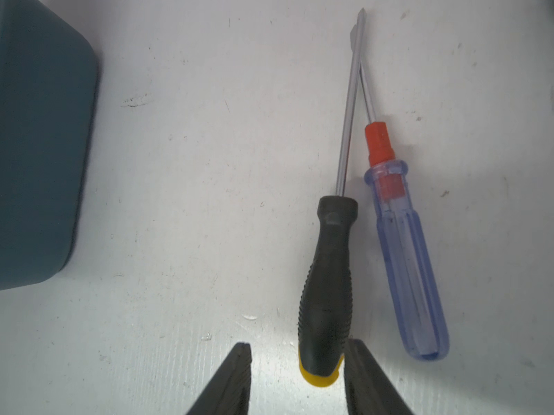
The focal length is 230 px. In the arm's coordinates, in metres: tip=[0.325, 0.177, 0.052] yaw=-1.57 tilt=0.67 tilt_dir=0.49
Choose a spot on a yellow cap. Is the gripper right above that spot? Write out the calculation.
Yellow cap: at (319, 380)
Spot straight below the gripper: (304, 334)
Offset right in the picture ≈ 0.006 m
Offset up in the picture ≈ -0.020 m
Picture right, in the arm's axes = (cos(yaw), sin(yaw)) = (cos(-1.57), sin(-1.57)) = (0.001, -1.000)
Picture up, in the arm's axes = (-sin(yaw), cos(yaw)) = (1.000, 0.001)
Move = offset right * picture right + offset up * picture up = 0.006 * (0.001, -1.000) + (-0.020) * (1.000, 0.001) = (-0.020, -0.006) m
Goal = tip + move = (0.325, 0.177) + (-0.020, -0.006) = (0.305, 0.171) m
Distance to move = sqrt((-0.020)^2 + (-0.006)^2) = 0.021 m
Lined up (within 0.02 m)? 0.021 >= 0.02, so no
